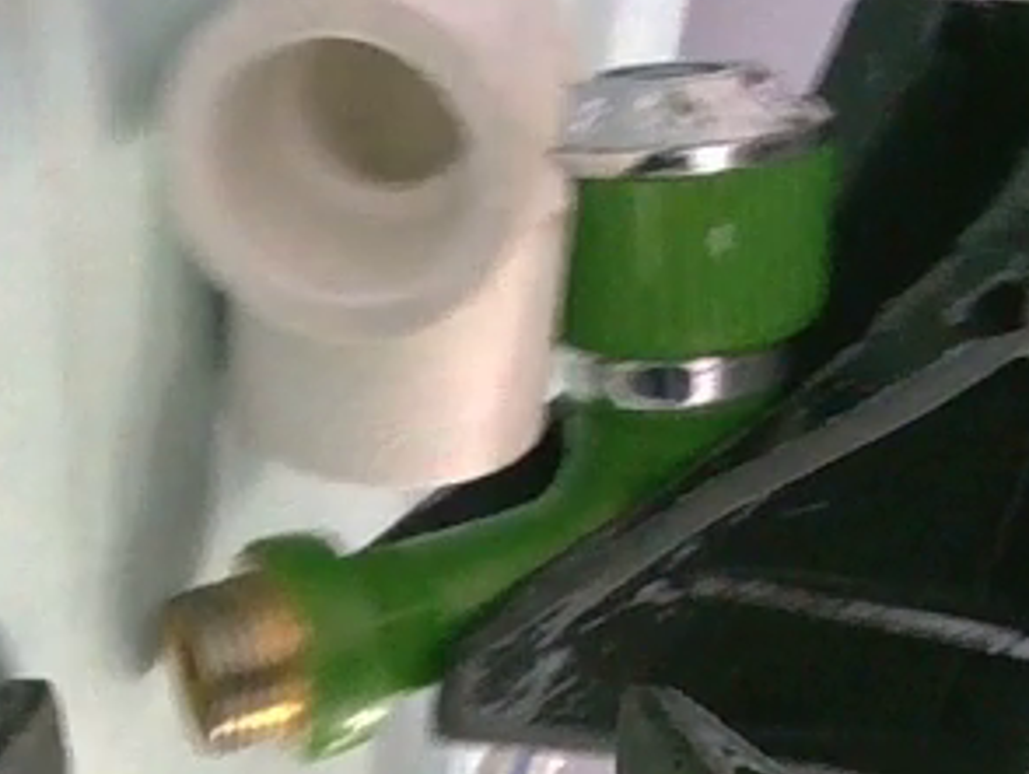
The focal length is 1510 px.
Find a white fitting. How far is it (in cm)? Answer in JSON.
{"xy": [365, 103], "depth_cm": 15.0}
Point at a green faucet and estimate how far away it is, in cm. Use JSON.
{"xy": [313, 635], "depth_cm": 17.1}
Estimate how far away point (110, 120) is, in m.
0.134
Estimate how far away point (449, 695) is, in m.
0.179
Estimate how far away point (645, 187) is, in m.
0.168
